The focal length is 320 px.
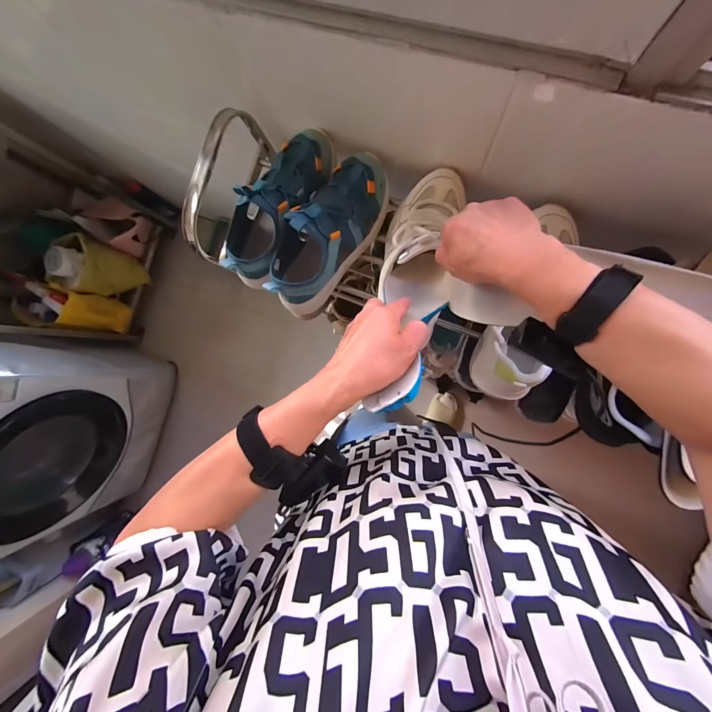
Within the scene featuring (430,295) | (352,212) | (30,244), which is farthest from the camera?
(30,244)

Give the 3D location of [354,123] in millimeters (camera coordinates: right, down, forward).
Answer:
(-2, -381, 519)

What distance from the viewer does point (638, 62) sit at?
0.833 ft

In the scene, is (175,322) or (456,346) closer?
(456,346)

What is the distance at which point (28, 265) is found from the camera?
1.19m

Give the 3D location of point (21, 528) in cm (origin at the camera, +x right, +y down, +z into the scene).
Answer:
(-105.9, 54.7, 100.1)

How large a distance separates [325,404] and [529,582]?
17.6 centimetres

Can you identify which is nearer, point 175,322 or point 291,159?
point 291,159

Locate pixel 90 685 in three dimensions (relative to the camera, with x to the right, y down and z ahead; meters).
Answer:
(-0.129, 0.160, 0.153)

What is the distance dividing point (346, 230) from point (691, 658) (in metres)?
0.48

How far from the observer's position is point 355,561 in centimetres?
18.6

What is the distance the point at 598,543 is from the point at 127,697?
0.888 ft

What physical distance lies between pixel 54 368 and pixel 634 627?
1336 millimetres

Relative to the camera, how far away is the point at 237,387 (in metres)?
1.53

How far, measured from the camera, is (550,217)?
419mm

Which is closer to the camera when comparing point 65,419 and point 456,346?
point 456,346

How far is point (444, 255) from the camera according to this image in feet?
1.12

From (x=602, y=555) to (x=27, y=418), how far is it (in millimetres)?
1307

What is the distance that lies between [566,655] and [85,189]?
70.91 inches

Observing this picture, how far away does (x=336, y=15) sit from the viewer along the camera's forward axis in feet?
1.03

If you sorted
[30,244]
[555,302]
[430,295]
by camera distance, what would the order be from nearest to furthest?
1. [555,302]
2. [430,295]
3. [30,244]

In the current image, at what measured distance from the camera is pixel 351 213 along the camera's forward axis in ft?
1.49

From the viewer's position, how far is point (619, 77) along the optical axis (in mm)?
268
